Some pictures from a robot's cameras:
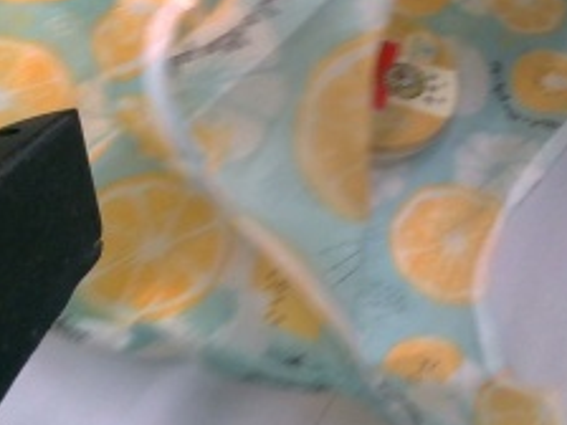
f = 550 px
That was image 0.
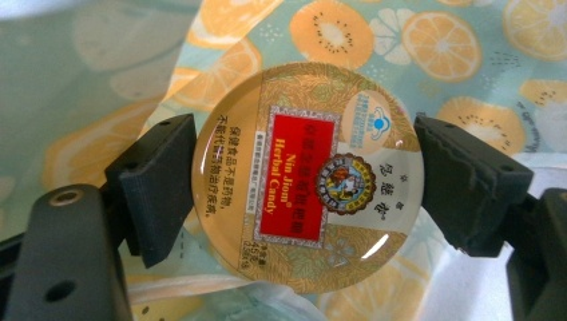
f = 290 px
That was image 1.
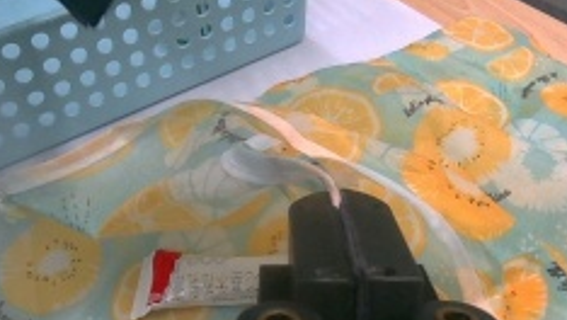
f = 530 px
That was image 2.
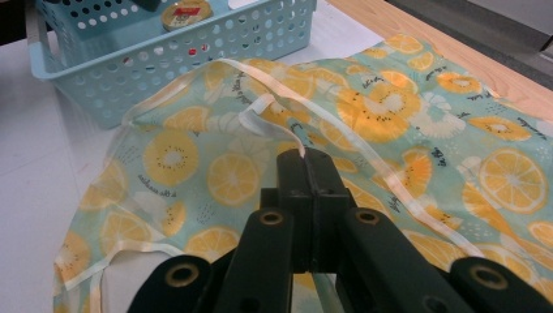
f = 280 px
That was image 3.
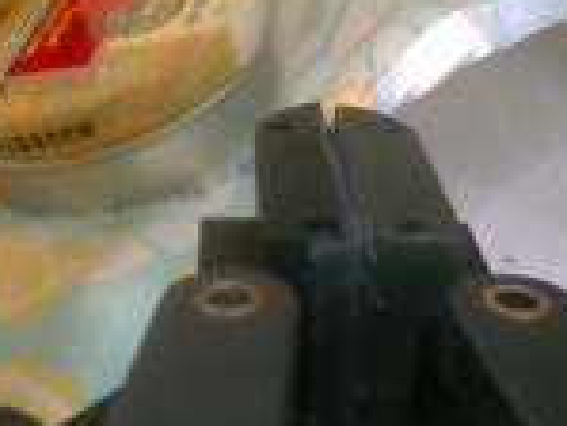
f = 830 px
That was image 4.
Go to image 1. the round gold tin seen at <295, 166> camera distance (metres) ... 0.080
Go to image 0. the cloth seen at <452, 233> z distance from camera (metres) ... 0.225
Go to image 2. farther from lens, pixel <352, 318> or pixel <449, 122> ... pixel <449, 122>
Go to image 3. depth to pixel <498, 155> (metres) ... 0.222
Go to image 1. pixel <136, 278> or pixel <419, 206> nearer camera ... pixel <419, 206>
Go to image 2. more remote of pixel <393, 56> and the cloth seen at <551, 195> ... pixel <393, 56>
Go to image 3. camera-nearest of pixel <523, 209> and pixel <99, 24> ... pixel <523, 209>
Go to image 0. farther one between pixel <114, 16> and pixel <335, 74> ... pixel <114, 16>
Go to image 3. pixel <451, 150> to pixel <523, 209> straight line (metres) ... 0.066
